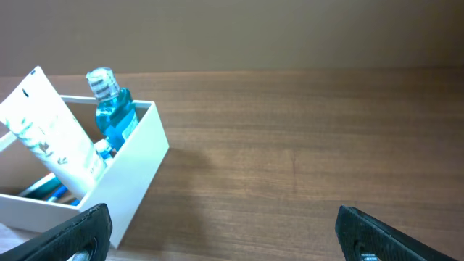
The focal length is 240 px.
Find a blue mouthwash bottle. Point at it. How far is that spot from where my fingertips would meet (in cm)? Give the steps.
Where the fingertips would meet: at (229, 216), depth ≈ 9.5 cm
Blue mouthwash bottle: at (117, 120), depth ≈ 31.4 cm
Forward = object depth − fingertip depth = 31.4 − 9.5 = 21.9 cm
Right of the fingertips ≈ -15.1 cm
Down from the fingertips ≈ -4.7 cm
Distance = √(forward² + right² + down²) = √(21.9² + (-15.1)² + (-4.7)²) = 27.0 cm
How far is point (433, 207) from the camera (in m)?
0.320
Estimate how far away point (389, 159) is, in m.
0.385
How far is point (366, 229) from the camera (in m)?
0.077
